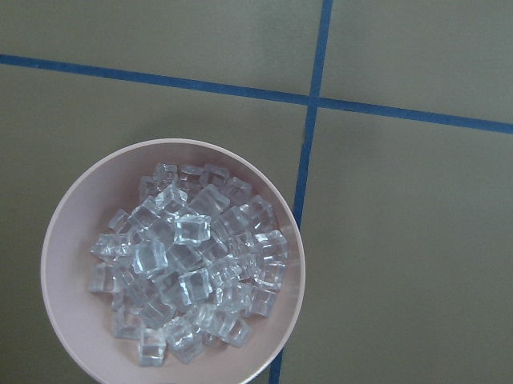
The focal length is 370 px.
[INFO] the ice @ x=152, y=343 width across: 2.3 centimetres
